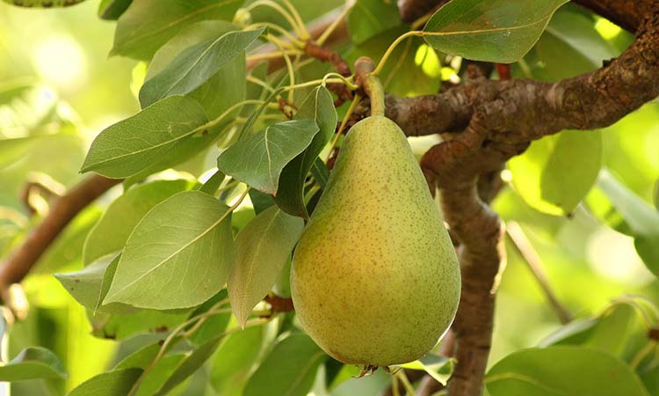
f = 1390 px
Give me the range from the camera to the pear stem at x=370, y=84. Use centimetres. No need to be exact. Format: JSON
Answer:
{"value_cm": 56}
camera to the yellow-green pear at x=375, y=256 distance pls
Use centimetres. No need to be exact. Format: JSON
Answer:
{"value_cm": 49}
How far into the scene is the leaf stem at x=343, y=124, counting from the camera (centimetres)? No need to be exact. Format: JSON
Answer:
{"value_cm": 56}
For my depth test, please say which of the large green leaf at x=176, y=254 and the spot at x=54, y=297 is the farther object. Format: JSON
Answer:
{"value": "spot at x=54, y=297"}
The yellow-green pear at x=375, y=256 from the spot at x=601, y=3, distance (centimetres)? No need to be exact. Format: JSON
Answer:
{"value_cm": 18}
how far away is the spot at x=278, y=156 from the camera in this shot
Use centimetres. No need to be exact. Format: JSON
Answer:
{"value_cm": 50}
